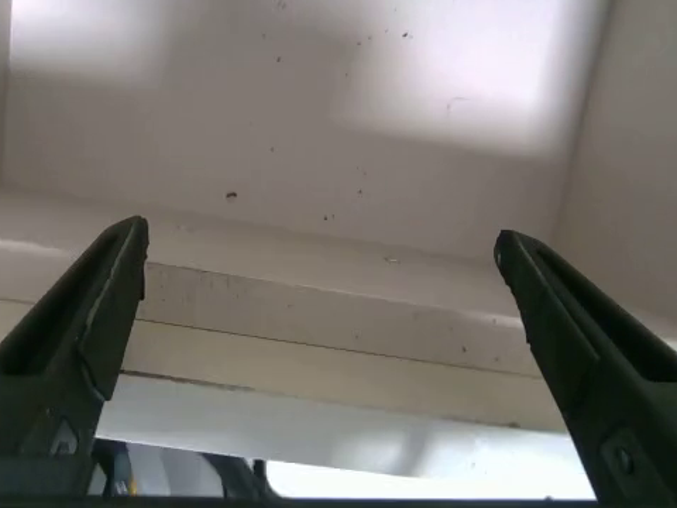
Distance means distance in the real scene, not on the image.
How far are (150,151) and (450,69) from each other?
7.04 inches

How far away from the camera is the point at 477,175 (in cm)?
28.4

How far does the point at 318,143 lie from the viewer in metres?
0.269

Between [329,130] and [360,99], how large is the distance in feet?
0.081

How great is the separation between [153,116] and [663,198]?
0.841ft

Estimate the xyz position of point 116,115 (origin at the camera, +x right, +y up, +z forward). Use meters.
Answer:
(-0.126, 0.079, 0.251)

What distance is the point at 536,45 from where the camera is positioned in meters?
0.274

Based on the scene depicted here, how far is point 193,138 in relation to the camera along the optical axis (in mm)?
259

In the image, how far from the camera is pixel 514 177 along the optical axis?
0.941 ft

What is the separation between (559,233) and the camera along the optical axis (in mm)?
280

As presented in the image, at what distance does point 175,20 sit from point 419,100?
5.67 inches

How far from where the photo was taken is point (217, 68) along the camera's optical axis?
25.3 centimetres

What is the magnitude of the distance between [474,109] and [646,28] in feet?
0.277

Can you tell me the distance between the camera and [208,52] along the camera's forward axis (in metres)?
0.250

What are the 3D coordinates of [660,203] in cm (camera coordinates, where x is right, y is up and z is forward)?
(14.1, 2.2, 21.7)

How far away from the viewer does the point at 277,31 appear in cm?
25.3

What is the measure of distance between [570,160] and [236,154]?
19.6 centimetres

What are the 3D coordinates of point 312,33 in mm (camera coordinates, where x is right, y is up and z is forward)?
(-15, 123, 256)
